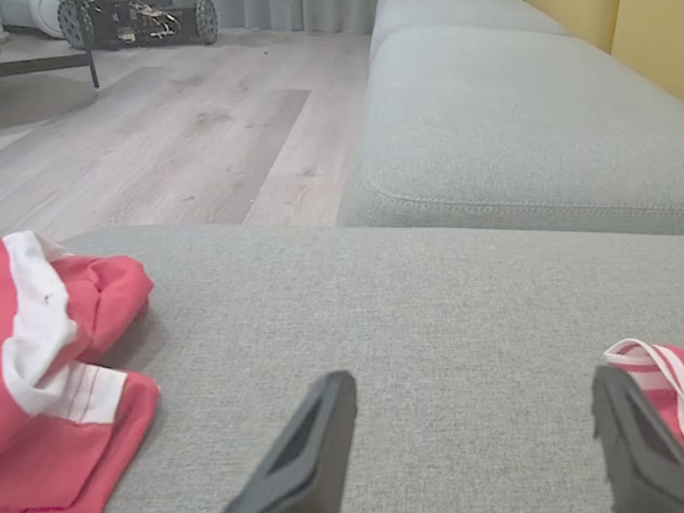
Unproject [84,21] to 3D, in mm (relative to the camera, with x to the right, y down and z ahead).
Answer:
(-1056, -975, 2899)

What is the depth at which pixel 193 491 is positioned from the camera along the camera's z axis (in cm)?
25.2

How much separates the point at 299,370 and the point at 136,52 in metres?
3.069

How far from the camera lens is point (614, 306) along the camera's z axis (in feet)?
1.136

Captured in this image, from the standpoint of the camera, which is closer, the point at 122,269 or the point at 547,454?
the point at 547,454

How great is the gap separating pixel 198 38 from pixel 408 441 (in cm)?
328.4

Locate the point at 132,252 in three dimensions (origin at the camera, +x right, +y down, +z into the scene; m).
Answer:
(-0.148, -0.001, 0.474)

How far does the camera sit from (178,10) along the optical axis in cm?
321.1

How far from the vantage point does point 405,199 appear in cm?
64.6

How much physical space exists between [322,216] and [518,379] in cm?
115.1

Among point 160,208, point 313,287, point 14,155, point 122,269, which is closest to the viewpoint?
point 122,269

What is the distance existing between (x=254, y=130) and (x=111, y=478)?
1806 millimetres

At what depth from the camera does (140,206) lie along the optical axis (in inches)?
58.89

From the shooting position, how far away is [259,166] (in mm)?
1719

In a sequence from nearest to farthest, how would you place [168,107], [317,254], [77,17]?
[317,254]
[168,107]
[77,17]

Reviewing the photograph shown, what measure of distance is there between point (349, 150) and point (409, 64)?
2.412ft

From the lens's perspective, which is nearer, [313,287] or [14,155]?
[313,287]

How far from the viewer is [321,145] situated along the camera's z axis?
6.166 feet

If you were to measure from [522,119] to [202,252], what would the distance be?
18.98 inches

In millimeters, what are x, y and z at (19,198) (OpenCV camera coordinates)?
(-720, -124, 1550)

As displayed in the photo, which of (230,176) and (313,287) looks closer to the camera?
(313,287)

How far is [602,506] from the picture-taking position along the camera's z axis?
22.0 cm

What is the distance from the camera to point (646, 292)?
0.359 meters
